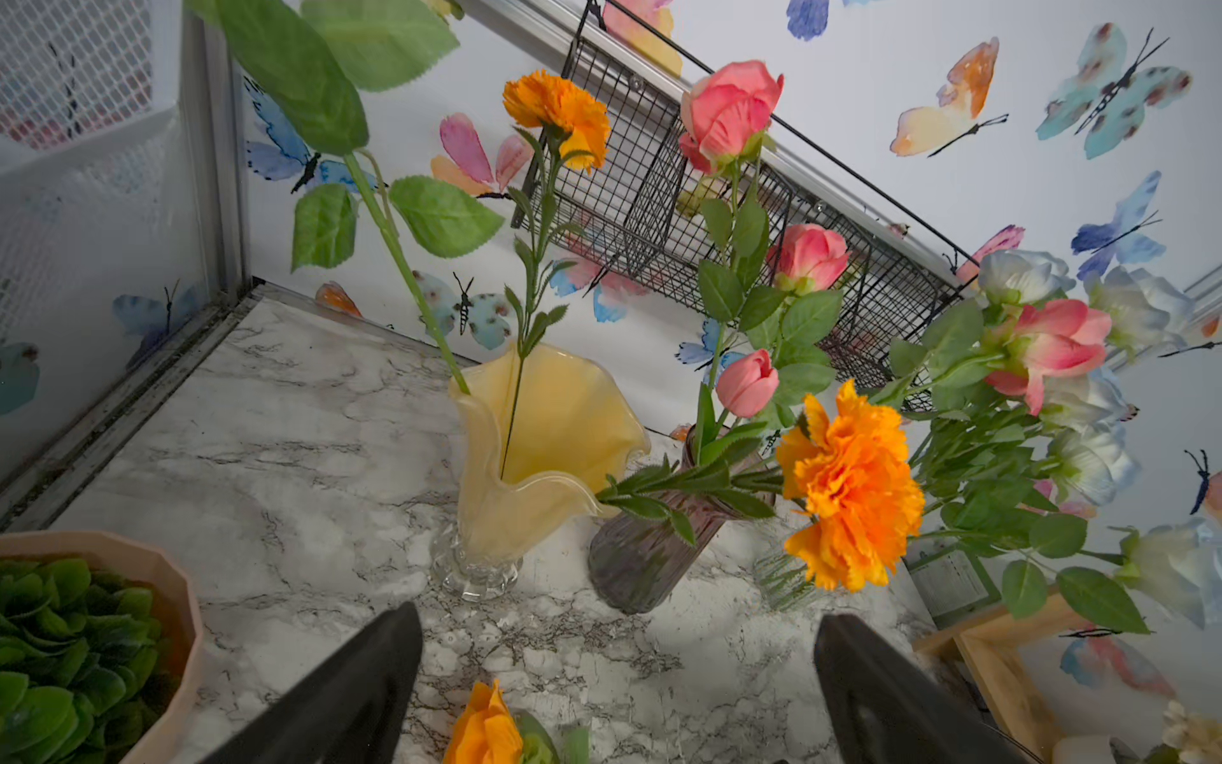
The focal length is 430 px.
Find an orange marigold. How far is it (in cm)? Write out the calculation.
Position in the image: (846, 459)
Opposite edges: (783, 491), (913, 479)
Size in the image = √((913 − 783)² + (491 − 479)²) = 131 px
Physical size ≈ 5.0 cm
Distance = focal length × physical size ÷ size in the image = 430 × 5.0 ÷ 131 = 16.4 cm
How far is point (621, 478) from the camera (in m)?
0.304
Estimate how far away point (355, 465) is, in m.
0.442
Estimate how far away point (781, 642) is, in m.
0.565
